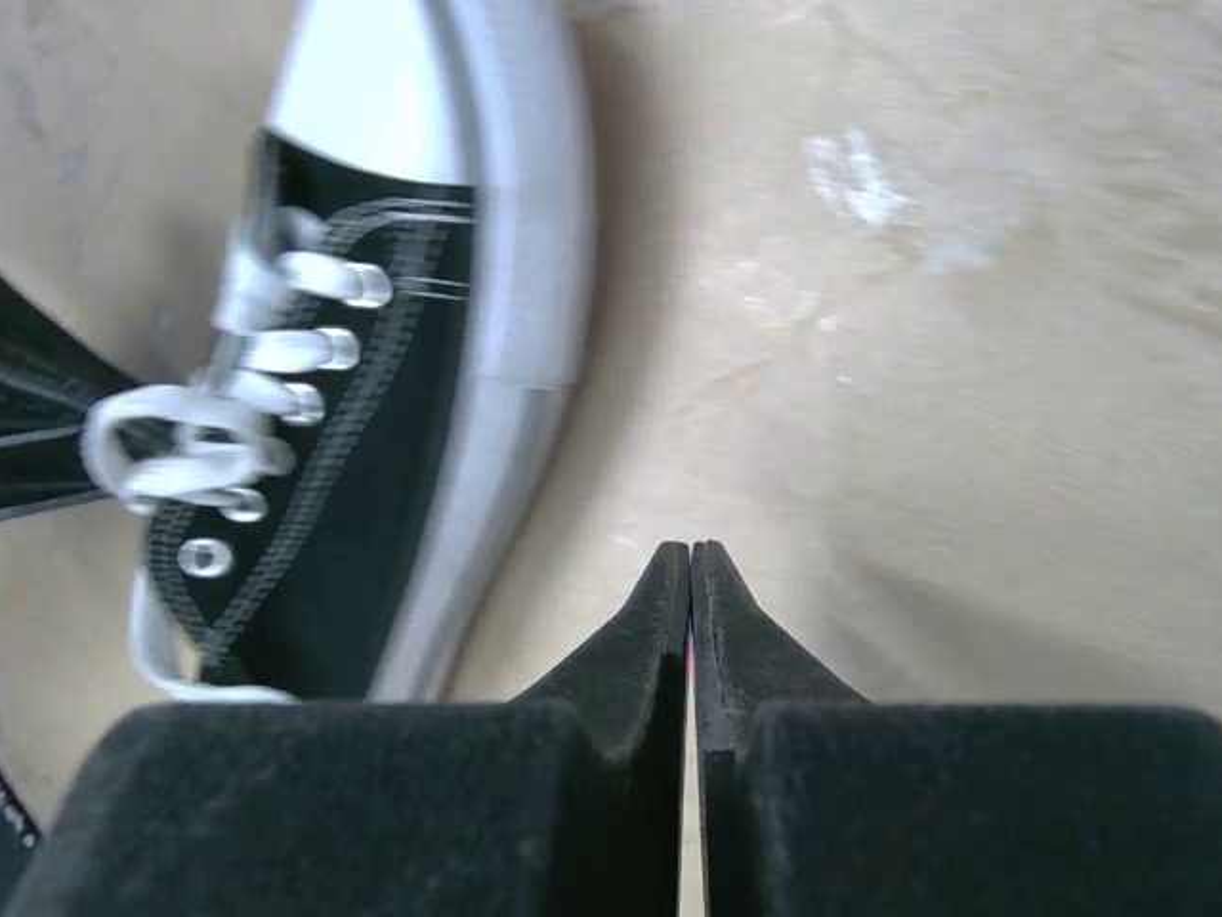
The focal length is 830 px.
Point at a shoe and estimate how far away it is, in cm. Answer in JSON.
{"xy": [331, 497], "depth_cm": 17.9}
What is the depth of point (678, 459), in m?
0.186
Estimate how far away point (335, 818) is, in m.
0.032
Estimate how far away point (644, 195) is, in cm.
18.8
